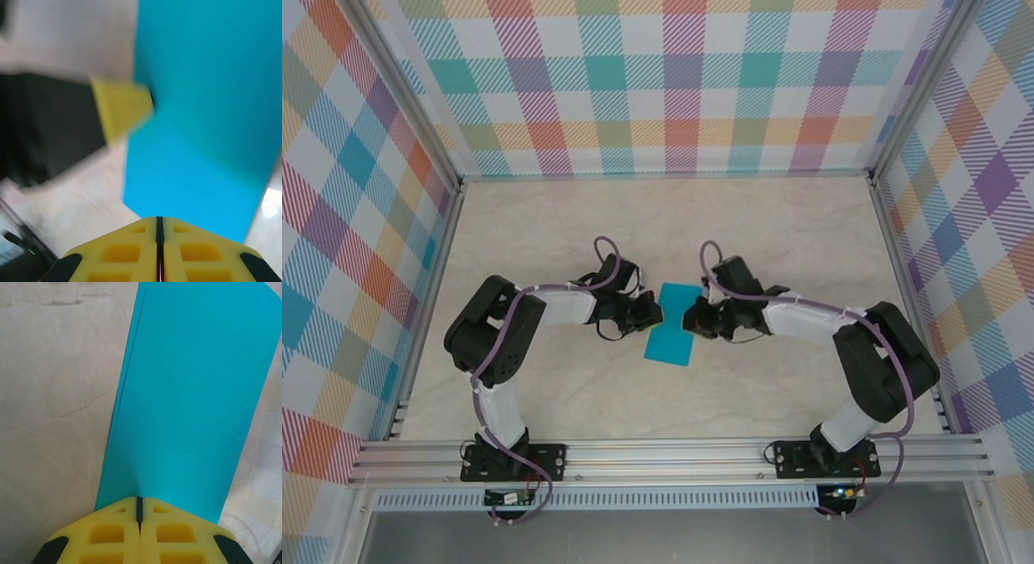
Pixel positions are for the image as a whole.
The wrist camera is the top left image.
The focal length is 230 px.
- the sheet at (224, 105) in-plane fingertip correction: Right by 32 mm; up by 38 mm
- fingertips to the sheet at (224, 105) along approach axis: 43 mm
